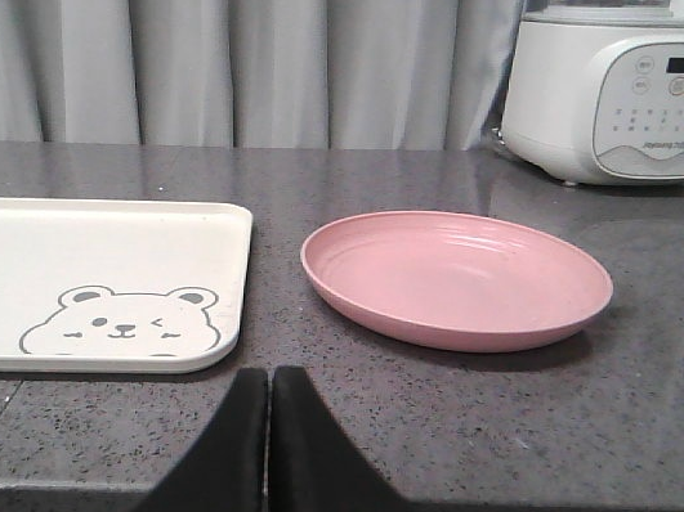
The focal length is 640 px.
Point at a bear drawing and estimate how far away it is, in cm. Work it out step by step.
Position in the image: (98, 320)
Opposite edges: (46, 320), (210, 323)
Size in pixels = √((210 - 46)² + (323 - 320)²) = 164 px
Real size ≈ 10.1 cm
Distance from the camera = focal length · real size / size in pixels = 640 · 10.1 / 164 = 39.4 cm
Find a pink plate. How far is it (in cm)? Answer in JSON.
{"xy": [428, 278], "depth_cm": 45.2}
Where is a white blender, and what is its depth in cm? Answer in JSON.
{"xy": [594, 111], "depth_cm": 62.9}
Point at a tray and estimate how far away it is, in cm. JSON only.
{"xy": [44, 284], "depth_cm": 44.1}
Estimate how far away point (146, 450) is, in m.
0.29
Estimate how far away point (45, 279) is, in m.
0.45
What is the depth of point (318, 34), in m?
0.80
